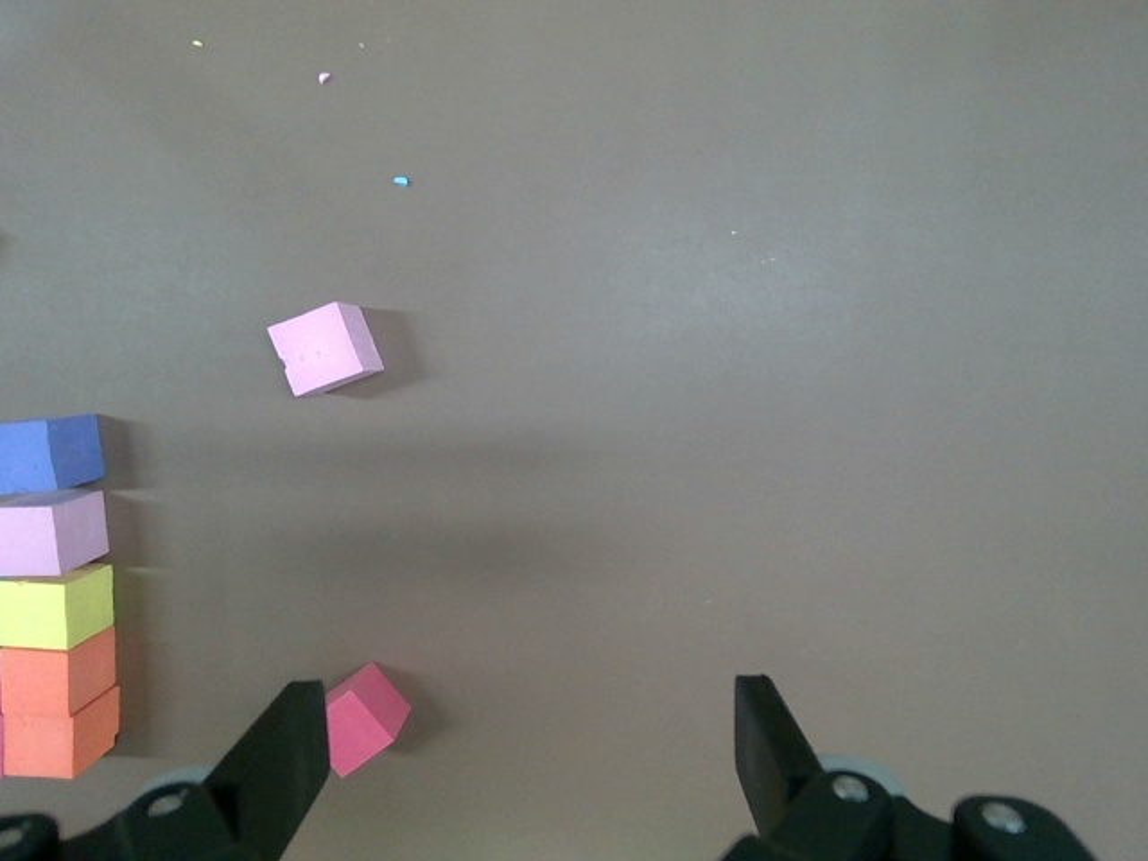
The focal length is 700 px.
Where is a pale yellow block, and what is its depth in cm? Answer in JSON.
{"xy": [61, 610], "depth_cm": 59.3}
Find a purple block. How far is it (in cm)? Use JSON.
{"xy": [54, 533], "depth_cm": 58.2}
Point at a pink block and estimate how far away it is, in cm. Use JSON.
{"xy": [329, 350], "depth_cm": 55.7}
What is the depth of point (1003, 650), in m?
0.627
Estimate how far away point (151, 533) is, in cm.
64.5
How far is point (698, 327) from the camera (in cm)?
60.2
